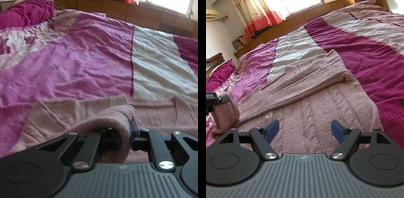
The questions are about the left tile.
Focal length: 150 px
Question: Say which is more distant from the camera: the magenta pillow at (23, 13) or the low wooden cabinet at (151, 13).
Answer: low wooden cabinet

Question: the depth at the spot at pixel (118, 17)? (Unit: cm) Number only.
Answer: 190.3

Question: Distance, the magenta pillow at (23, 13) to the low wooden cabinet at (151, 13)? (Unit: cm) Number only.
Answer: 181.9

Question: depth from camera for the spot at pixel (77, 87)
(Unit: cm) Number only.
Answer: 39.1

